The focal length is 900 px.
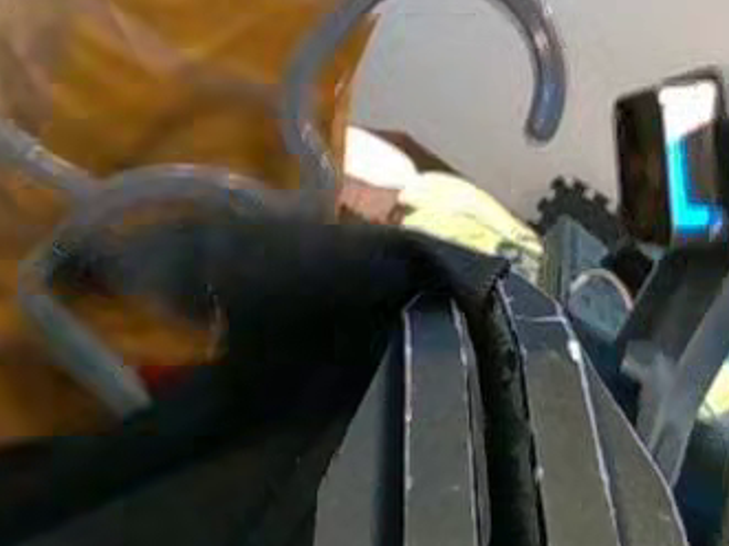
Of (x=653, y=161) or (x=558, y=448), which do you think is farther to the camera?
(x=653, y=161)

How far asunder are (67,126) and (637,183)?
0.637ft

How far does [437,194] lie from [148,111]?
1.453ft

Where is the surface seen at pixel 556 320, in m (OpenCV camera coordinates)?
(0.019, 0.005, 0.091)

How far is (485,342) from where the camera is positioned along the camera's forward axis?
0.300ft

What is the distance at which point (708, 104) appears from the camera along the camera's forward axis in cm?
21.0

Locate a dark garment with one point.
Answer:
(175, 509)

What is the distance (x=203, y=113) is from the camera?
0.309 meters

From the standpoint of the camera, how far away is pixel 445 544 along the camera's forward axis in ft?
0.224

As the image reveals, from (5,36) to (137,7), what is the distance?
66mm

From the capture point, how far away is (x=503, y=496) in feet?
0.248

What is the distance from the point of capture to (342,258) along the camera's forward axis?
4.14 inches

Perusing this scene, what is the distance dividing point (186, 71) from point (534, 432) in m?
0.250

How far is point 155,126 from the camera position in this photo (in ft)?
1.018

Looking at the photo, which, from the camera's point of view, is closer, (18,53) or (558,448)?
(558,448)

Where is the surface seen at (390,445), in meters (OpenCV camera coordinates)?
(0.002, 0.014, 0.078)

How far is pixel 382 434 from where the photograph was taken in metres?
0.079

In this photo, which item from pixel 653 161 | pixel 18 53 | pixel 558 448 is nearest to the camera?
pixel 558 448
